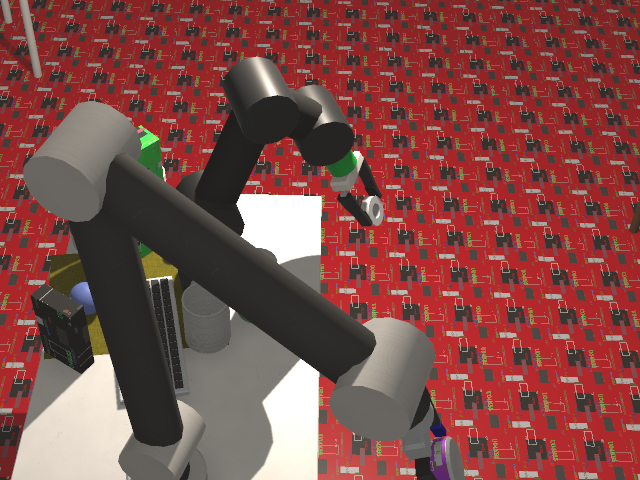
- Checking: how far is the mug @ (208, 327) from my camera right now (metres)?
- 2.02 m
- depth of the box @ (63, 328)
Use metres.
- 1.95 m
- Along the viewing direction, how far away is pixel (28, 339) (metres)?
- 3.00 m
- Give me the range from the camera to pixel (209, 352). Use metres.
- 2.07 m
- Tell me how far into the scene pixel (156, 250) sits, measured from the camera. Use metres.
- 1.34 m
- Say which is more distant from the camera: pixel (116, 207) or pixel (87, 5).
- pixel (87, 5)
